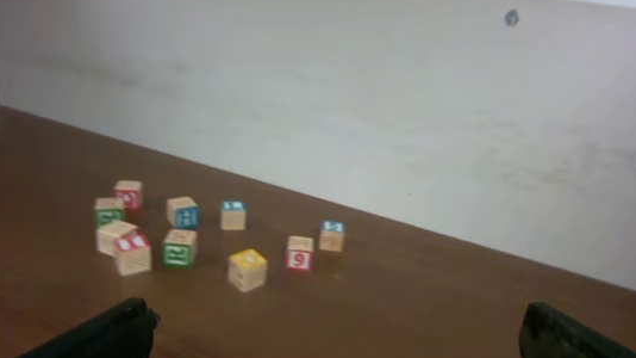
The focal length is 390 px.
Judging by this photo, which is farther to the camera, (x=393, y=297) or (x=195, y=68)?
(x=195, y=68)

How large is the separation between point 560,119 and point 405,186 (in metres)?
0.24

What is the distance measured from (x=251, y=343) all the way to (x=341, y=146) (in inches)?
14.53

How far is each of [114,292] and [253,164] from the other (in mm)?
364

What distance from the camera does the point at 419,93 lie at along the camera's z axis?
579 mm

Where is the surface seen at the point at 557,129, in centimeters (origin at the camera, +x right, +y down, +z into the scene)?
(33.6, -6.9, 52.3)

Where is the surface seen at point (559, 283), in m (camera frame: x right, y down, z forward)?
(0.345, 0.149, 0.534)

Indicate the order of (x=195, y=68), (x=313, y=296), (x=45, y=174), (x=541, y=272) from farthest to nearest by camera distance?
(x=195, y=68), (x=45, y=174), (x=541, y=272), (x=313, y=296)

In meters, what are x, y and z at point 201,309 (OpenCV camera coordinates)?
(-0.116, 0.131, 0.392)

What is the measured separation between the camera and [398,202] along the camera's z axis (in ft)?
2.10

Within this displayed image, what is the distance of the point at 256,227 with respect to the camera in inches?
22.15

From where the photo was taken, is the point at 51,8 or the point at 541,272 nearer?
the point at 541,272

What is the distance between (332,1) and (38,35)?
64.3 centimetres

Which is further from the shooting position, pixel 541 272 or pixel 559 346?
pixel 541 272

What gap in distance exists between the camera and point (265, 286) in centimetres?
44.0

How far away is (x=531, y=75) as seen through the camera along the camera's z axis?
0.52 m

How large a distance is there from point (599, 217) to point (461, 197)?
19.3 centimetres

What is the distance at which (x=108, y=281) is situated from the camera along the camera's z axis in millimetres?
412

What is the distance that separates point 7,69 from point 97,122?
0.26 metres

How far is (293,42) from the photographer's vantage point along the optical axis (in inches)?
24.73

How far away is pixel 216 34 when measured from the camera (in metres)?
0.68

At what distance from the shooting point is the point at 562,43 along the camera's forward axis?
0.49m

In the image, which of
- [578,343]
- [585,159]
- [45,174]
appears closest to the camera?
[578,343]
